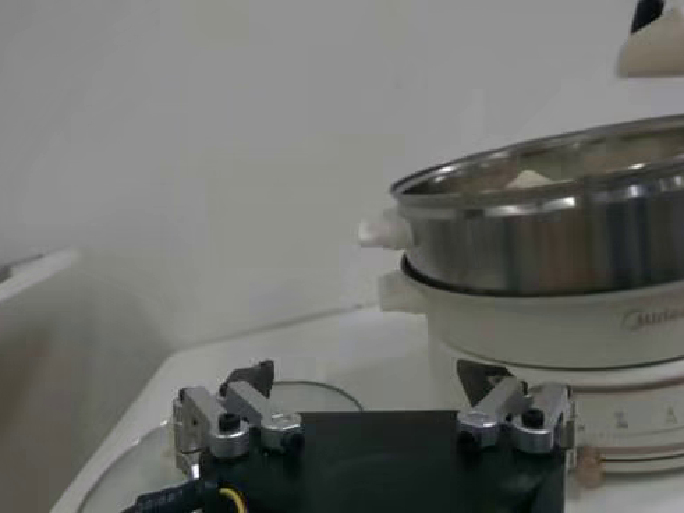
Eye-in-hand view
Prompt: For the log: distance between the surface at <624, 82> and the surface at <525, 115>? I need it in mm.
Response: Looks like 154 mm.

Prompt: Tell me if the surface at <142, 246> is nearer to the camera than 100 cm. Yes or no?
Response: yes

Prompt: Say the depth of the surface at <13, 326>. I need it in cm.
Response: 77.0 cm or so.

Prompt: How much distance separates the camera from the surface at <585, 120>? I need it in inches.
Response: Depth: 27.4 in.

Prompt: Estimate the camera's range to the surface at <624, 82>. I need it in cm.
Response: The camera is 68.5 cm from the surface at <624, 82>.

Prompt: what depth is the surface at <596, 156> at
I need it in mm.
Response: The surface at <596, 156> sits about 478 mm away.

